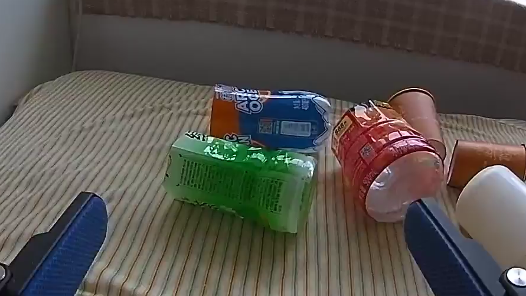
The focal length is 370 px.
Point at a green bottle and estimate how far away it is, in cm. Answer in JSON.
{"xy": [265, 186], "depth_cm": 26.5}
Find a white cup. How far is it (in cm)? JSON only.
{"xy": [498, 211], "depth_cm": 24.6}
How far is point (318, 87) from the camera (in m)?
0.617
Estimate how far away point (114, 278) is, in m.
0.224
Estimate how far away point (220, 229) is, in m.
0.288
